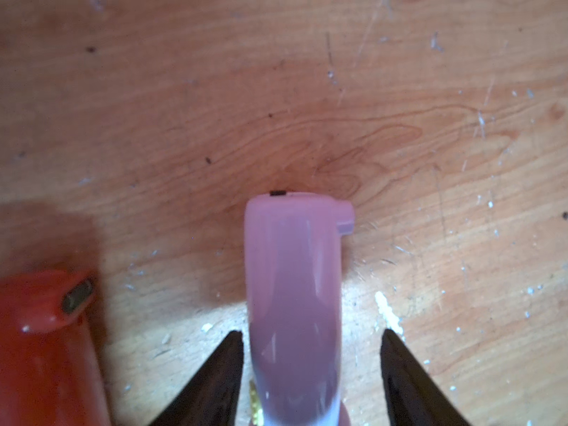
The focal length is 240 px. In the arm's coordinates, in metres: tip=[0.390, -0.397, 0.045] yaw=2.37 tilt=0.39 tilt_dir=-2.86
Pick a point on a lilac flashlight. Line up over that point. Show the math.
Lilac flashlight: pixel (293, 281)
Spot straight below the gripper: (309, 340)
Gap right in the picture ≈ -0.007 m
Gap up in the picture ≈ 0.028 m
Picture right, in the arm's axes = (cos(yaw), sin(yaw)) = (cos(2.37), sin(2.37)) = (-0.717, 0.697)
Picture up, in the arm's axes = (-sin(yaw), cos(yaw)) = (-0.697, -0.717)
Move = gap right × picture right + gap up × picture up = -0.007 × (-0.717, 0.697) + 0.028 × (-0.697, -0.717) = (-0.014, -0.025) m
New position = tip + move = (0.390, -0.397) + (-0.014, -0.025) = (0.376, -0.422) m
Distance to move = √((-0.014)² + (-0.025)²) = 0.029 m
Lined up before the move (within 0.02 m)? 0.029 ≥ 0.02, so no
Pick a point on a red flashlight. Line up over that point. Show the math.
Red flashlight: pixel (27, 350)
Spot straight below the gripper: (309, 340)
Gap right in the picture ≈ -0.090 m
Gap up in the picture ≈ 0.010 m (measured parallel to the ground, though from here the point appears below the landing spot)
Picture right, in the arm's axes = (cos(yaw), sin(yaw)) = (cos(2.37), sin(2.37)) = (-0.717, 0.697)
Picture up, in the arm's axes = (-sin(yaw), cos(yaw)) = (-0.697, -0.717)
Move = gap right × picture right + gap up × picture up = -0.090 × (-0.717, 0.697) + 0.010 × (-0.697, -0.717) = (0.058, -0.070) m
New position = tip + move = (0.390, -0.397) + (0.058, -0.070) = (0.448, -0.467) m
Distance to move = √(0.058² + (-0.070)²) = 0.091 m
Lined up before the move (within 0.02 m)? 0.091 ≥ 0.02, so no
